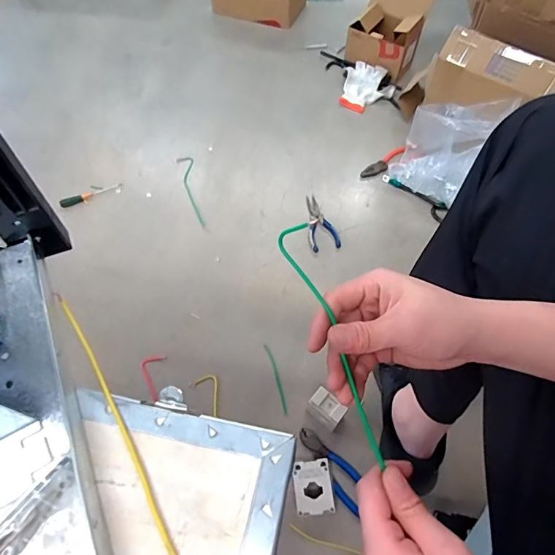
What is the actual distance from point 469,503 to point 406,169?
70.2 centimetres

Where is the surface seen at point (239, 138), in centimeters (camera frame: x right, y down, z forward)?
(-9.9, -36.8, 111.3)

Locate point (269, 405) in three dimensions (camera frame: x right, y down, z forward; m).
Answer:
(-0.014, 0.239, 0.786)

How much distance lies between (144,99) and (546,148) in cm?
104.8

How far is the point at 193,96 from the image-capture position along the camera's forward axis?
1.168 metres

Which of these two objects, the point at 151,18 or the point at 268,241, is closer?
the point at 268,241

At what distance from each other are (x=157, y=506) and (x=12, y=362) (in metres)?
0.160

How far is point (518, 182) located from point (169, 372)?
0.655m

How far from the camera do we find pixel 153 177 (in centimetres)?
105.5

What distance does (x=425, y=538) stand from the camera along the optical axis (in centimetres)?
28.4

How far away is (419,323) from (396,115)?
0.978 m

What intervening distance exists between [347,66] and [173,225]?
2.303ft

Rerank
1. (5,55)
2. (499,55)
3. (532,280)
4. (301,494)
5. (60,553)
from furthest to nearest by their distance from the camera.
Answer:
1. (5,55)
2. (499,55)
3. (301,494)
4. (532,280)
5. (60,553)

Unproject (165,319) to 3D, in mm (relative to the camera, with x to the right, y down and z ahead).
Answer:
(-229, 86, 860)

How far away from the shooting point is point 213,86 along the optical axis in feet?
3.909

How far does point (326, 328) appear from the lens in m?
0.327

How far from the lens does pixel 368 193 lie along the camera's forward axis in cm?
102.0

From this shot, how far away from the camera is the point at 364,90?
1.166 m

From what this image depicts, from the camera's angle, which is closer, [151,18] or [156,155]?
[156,155]

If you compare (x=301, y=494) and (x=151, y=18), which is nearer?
(x=301, y=494)

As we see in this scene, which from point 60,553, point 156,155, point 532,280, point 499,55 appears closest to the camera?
point 60,553

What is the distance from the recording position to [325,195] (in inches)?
40.29

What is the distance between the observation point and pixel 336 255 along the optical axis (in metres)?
0.938
